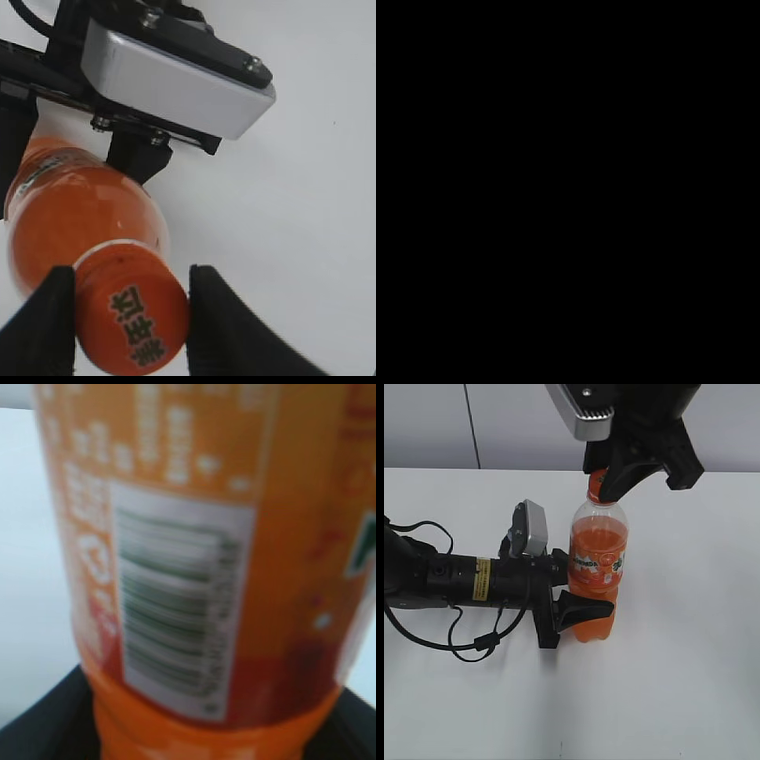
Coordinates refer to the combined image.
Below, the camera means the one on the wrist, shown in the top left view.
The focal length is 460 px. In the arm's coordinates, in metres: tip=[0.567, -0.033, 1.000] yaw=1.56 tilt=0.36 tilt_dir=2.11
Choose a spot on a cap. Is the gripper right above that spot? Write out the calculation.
Cap: at (131, 321)
Going straight down, the gripper lands at: (133, 304)
Error right in the image ≈ -0.003 m
Error up in the image ≈ 0.000 m
Image right, in the arm's axes = (cos(yaw), sin(yaw)) = (cos(1.56), sin(1.56)) = (0.011, 1.000)
Image up, in the arm's axes = (-sin(yaw), cos(yaw)) = (-1.000, 0.011)
Move = error right · image right + error up · image up = -0.003 · (0.011, 1.000) + 0.000 · (-1.000, 0.011) = (0.000, -0.003) m
Goal = tip + move = (0.567, -0.033) + (0.000, -0.003) = (0.567, -0.036) m
Distance to move = √(0.000² + (-0.003)²) = 0.003 m
Lined up (within 0.02 m)? 0.003 < 0.02, so yes
